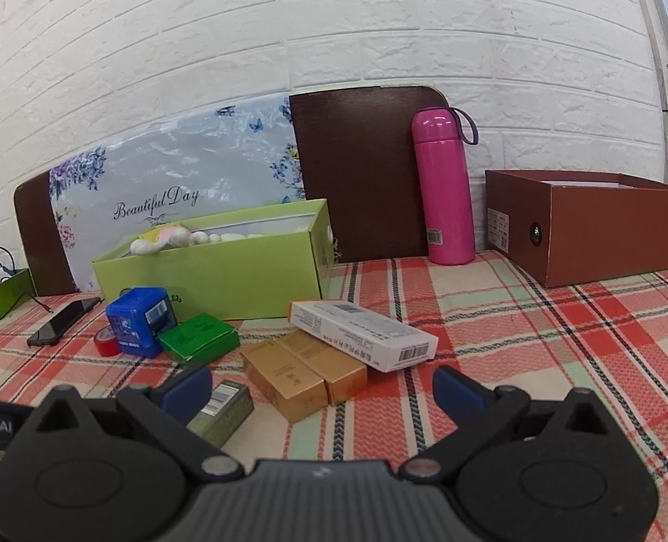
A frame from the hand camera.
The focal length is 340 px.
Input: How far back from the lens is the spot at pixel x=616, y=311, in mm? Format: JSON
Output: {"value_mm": 265}
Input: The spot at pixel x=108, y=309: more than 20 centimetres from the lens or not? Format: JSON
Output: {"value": true}
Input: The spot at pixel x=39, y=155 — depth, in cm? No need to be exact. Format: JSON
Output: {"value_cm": 48}
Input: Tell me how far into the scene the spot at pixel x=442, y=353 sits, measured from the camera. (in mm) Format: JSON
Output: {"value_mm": 271}
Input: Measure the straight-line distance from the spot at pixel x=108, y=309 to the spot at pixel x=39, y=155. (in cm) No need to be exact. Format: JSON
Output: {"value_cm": 50}
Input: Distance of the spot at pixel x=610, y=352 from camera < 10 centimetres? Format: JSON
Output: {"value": false}
